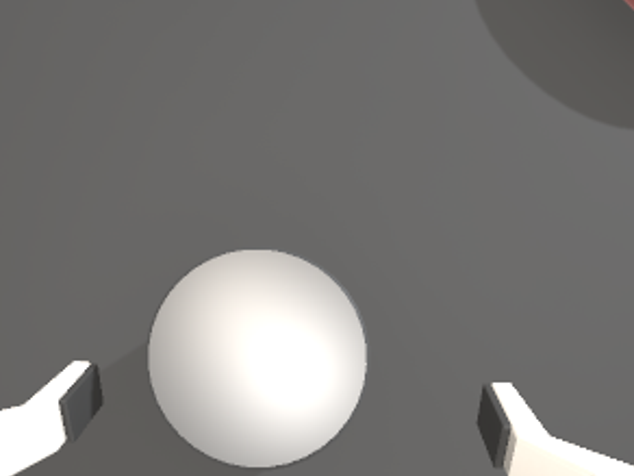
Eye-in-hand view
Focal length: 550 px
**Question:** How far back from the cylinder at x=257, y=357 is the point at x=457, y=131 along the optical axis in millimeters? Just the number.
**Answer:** 55

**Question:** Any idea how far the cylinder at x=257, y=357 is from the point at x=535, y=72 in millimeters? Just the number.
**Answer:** 129

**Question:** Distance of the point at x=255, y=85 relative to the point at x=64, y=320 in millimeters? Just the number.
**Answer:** 88

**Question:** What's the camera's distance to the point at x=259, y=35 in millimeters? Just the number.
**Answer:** 166

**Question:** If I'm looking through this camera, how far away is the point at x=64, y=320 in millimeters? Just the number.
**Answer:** 142

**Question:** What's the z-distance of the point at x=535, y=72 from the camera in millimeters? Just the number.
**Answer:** 166

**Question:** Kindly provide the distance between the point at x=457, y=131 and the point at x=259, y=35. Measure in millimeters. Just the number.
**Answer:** 69

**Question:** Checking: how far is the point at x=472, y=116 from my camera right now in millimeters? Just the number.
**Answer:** 161

